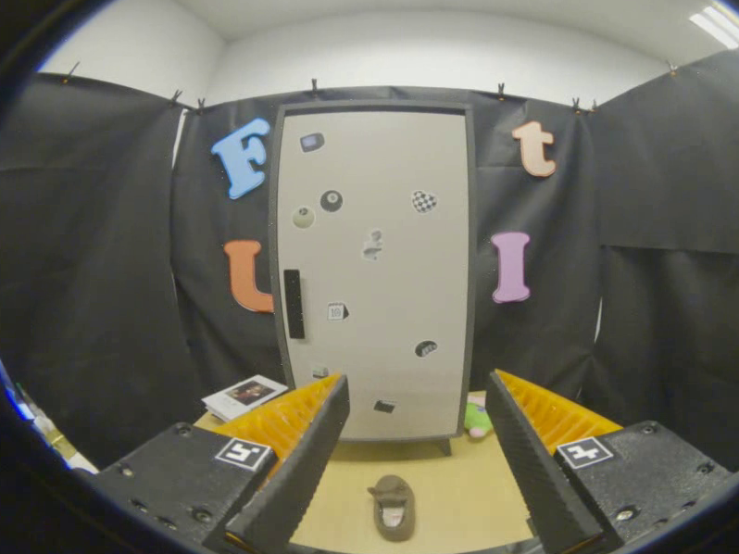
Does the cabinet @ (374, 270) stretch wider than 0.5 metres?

No.

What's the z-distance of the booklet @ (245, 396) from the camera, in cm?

~76.0 centimetres.

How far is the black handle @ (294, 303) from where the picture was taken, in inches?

~21.6 inches.

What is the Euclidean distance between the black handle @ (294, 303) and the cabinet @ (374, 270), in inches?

~6.7 inches.

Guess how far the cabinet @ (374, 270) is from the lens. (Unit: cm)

~55.5 centimetres.

